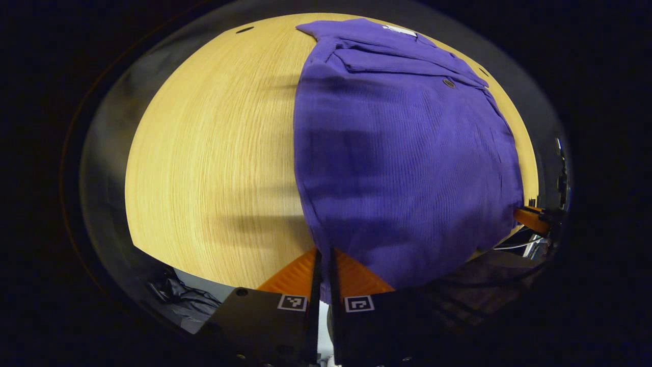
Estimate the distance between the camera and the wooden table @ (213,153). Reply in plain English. Measured from the camera, the wooden table @ (213,153) is 0.140 m away.
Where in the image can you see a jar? This photo doesn't show any jar.
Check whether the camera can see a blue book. no
